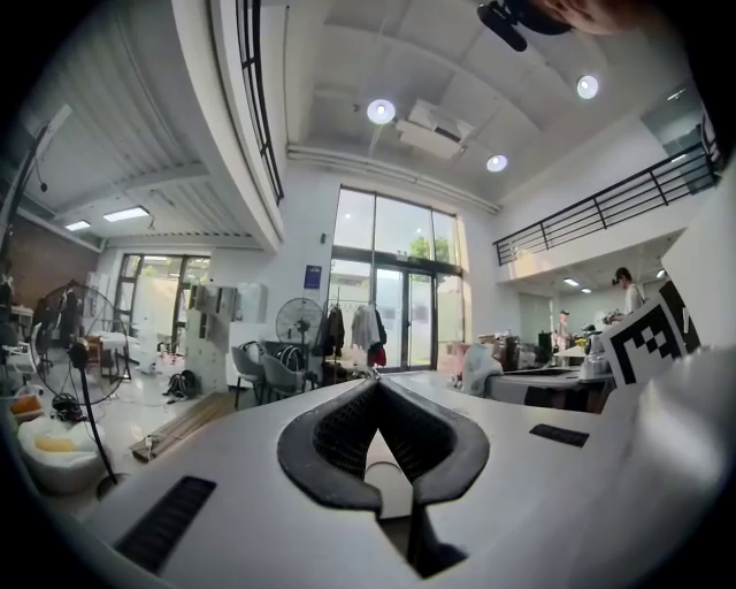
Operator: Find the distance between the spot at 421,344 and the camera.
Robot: The camera is separated from the spot at 421,344 by 411 cm.
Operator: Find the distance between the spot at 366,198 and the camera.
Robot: The camera is separated from the spot at 366,198 by 418 cm.
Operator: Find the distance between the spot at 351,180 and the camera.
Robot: The camera is separated from the spot at 351,180 by 391 cm.
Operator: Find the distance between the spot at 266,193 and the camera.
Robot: The camera is separated from the spot at 266,193 by 190 cm.
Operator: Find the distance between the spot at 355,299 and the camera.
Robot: The camera is separated from the spot at 355,299 by 370 cm.
